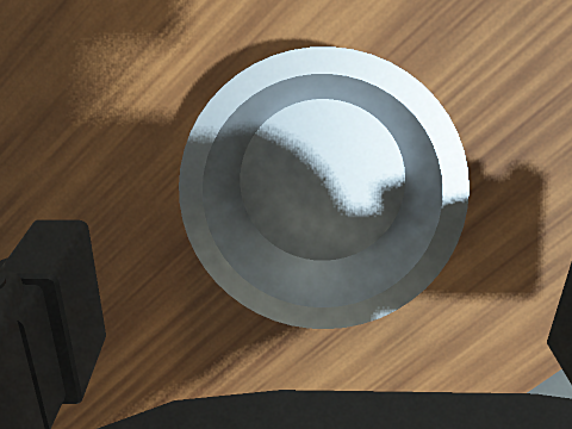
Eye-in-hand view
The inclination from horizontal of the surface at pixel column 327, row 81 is 70°.
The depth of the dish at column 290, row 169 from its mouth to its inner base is 0.014 m.
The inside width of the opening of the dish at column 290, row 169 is 0.048 m.
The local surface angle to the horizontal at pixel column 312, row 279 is 66°.
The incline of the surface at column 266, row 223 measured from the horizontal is 0°.
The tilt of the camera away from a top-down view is 15°.
